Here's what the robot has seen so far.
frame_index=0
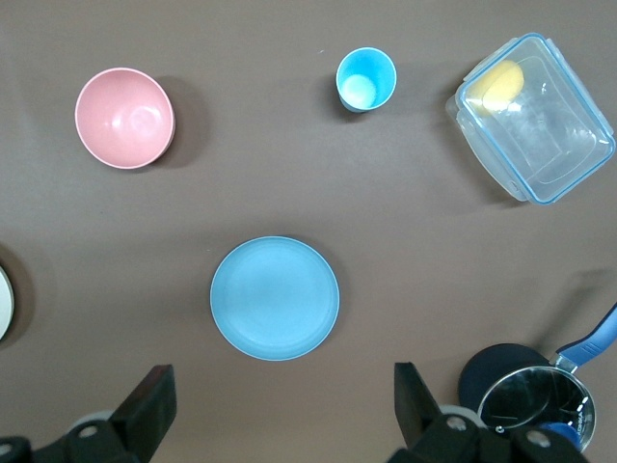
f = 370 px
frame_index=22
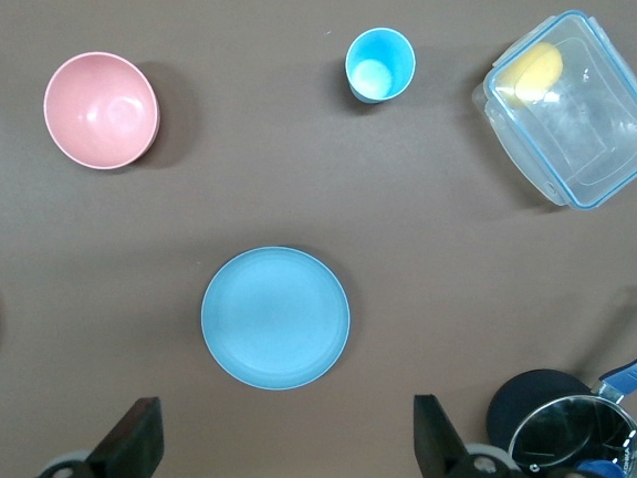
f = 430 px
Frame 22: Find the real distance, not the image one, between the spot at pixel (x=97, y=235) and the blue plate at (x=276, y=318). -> That's roughly 26.9 centimetres.
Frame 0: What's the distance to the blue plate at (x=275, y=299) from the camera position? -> 59.4 centimetres, roughly.
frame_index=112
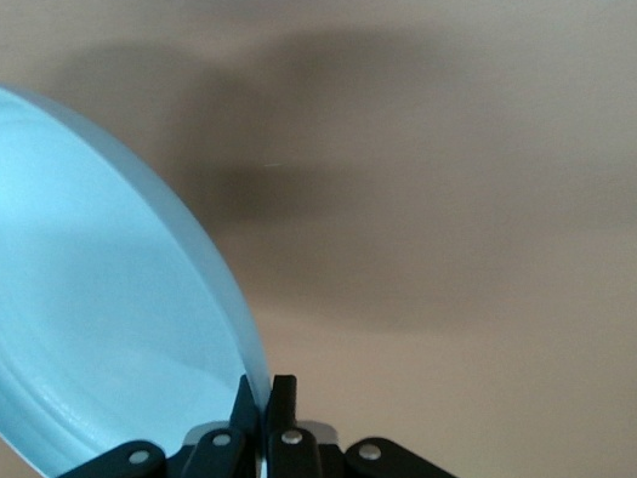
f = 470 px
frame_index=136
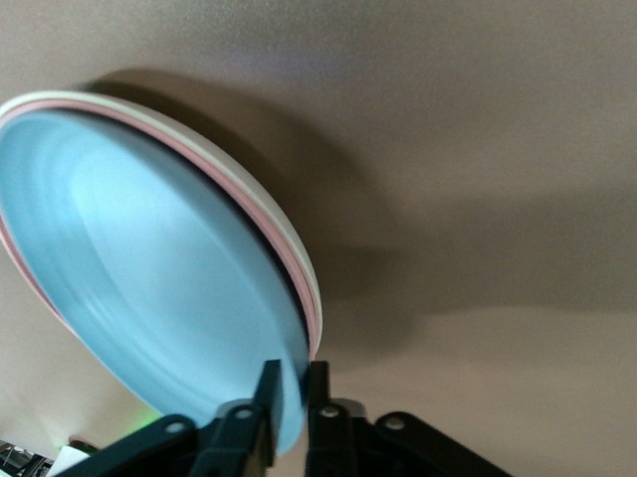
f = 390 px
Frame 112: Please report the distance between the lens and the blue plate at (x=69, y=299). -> Looks like 19.4 centimetres.
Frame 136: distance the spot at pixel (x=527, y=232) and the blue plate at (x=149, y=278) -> It's about 18.4 centimetres.
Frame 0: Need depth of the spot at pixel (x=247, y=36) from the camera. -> Roughly 54.3 centimetres.
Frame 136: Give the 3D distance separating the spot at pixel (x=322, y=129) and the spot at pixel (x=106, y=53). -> Approximately 10.0 centimetres.
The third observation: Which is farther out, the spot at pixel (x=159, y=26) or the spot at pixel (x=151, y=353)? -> Farther: the spot at pixel (x=159, y=26)
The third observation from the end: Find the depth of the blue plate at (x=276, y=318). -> Estimated at 59.0 centimetres.
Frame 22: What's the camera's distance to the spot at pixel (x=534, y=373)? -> Estimated at 59.0 centimetres.
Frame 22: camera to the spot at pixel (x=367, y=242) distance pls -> It's roughly 57.9 centimetres from the lens.
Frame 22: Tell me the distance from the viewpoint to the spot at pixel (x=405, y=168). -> Around 56.5 centimetres.
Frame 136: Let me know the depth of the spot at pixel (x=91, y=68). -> Maybe 17.1 centimetres.
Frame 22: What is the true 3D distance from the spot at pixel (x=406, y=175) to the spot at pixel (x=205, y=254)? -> Roughly 29.1 centimetres in a straight line.
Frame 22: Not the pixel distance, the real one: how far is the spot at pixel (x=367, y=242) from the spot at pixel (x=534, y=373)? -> Roughly 29.8 centimetres.
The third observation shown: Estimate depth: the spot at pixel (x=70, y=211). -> The depth is 17.0 centimetres.
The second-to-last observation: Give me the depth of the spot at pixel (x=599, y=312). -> Its depth is about 31.7 centimetres.
